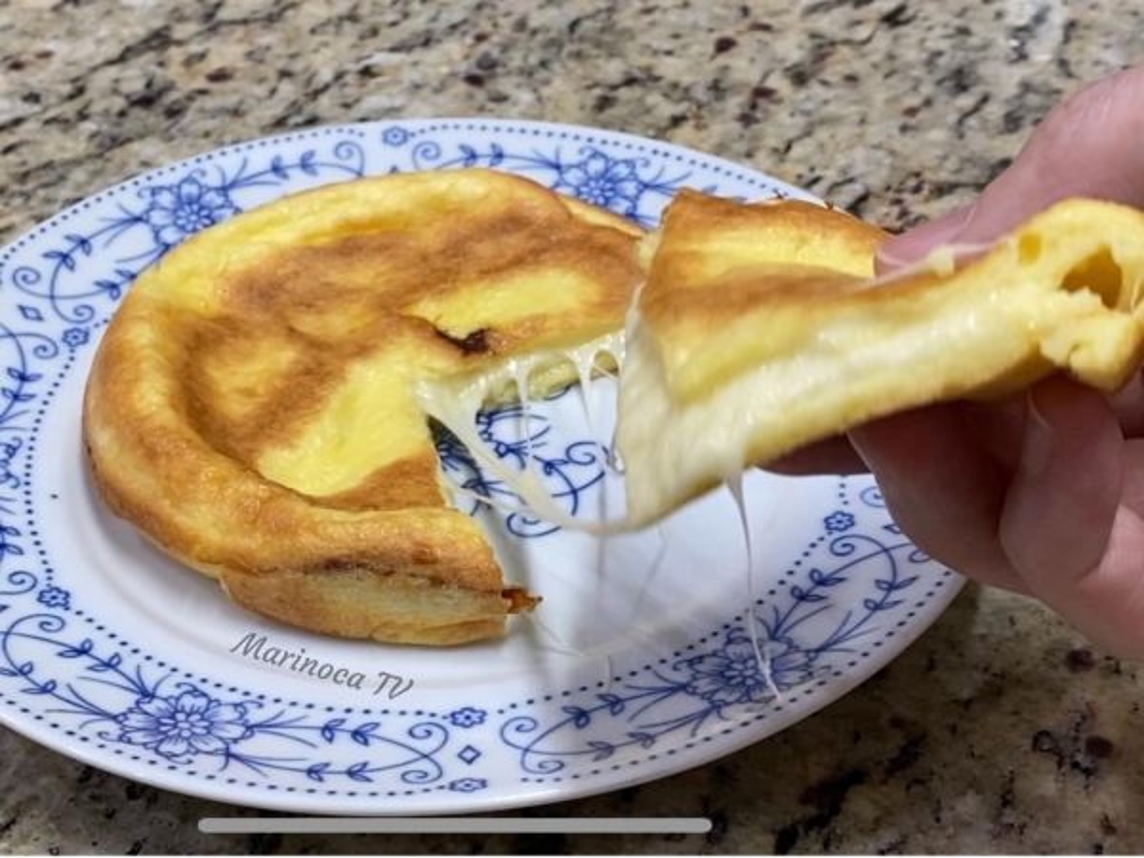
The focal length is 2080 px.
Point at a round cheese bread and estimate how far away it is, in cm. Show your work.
Pixel: (332, 384)
Endpoints: (161, 548), (572, 201)
Span in pixels = √((572 − 161)² + (548 − 201)²) = 538 px
Physical span ≈ 12.5 cm
Depth = focal length × physical span ÷ span in pixels = 2080 × 12.5 ÷ 538 = 48.3 cm
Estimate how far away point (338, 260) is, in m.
0.52
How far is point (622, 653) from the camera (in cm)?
42.0
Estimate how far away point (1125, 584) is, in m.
0.36
